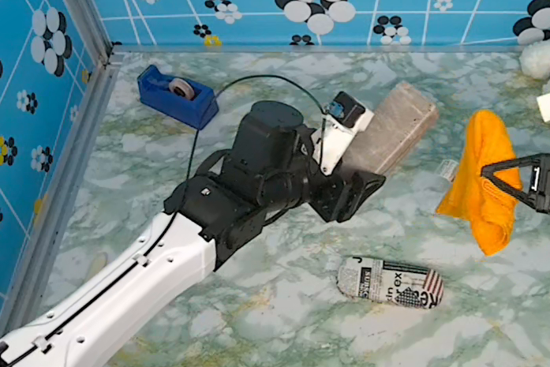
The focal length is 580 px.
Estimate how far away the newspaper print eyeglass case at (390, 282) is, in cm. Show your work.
True size ≈ 15.8 cm
Endpoints: (339, 272), (442, 292)
Apparent size = √((442 - 339)² + (292 - 272)²) = 105 px
Depth = focal length × true size / apparent size = 580 × 15.8 / 105 = 87.3 cm
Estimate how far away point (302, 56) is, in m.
1.23
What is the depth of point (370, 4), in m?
1.19
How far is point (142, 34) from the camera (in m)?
1.24
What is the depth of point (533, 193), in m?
0.66
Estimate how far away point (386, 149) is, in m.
0.74
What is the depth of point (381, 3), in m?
1.19
